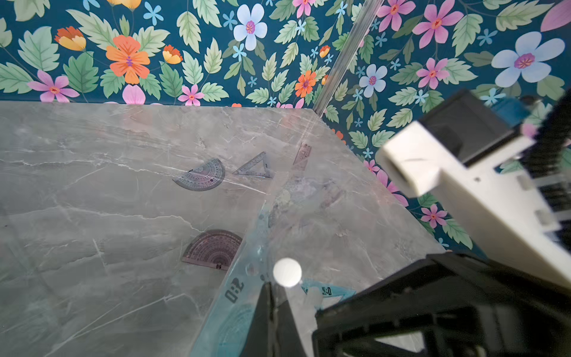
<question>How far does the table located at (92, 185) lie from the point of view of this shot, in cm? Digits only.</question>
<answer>28.9</answer>
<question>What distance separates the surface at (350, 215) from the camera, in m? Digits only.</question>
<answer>0.441</answer>
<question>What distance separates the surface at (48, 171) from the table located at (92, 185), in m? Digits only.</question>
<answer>0.059</answer>
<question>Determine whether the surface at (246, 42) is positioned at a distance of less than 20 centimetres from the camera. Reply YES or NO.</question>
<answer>NO.</answer>
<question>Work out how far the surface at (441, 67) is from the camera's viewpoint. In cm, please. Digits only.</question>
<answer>49.0</answer>
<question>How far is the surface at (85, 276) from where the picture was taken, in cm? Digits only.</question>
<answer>22.2</answer>
